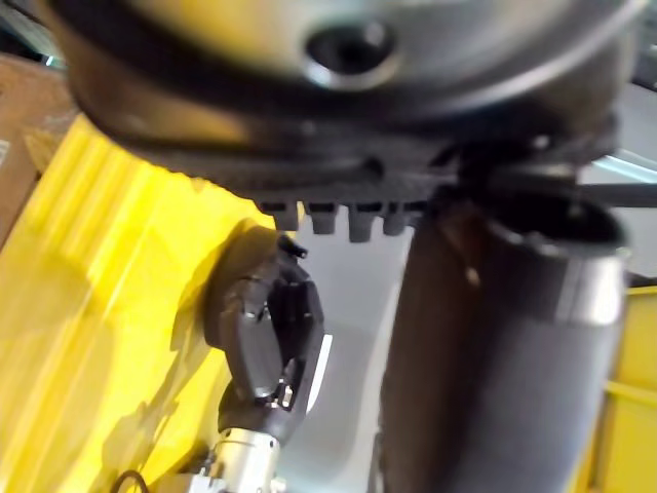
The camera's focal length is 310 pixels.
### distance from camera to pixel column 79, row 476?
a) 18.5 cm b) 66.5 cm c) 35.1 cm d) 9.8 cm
a

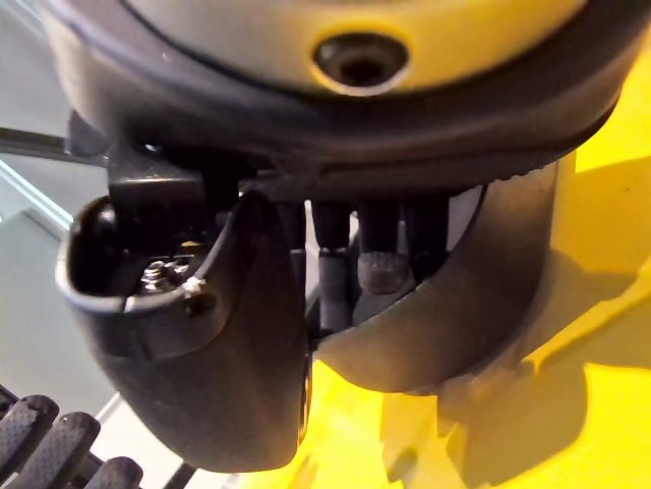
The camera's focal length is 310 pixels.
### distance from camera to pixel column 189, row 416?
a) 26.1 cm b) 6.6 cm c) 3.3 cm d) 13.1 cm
b

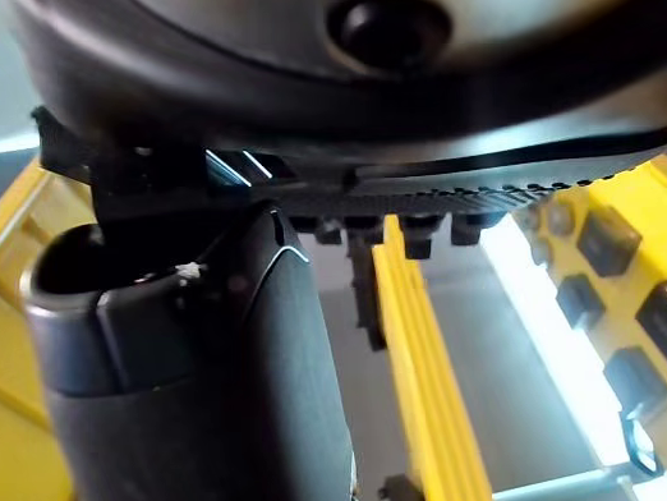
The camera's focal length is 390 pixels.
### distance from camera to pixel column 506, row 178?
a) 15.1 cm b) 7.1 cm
b

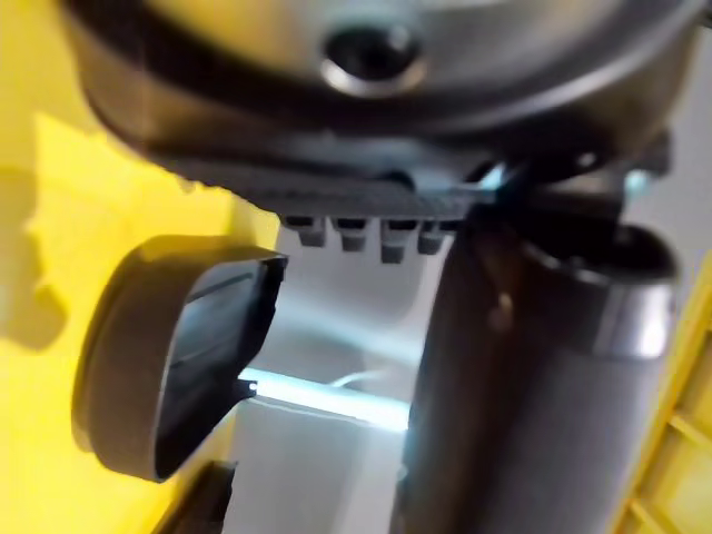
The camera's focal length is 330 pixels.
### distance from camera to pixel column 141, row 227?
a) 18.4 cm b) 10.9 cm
a

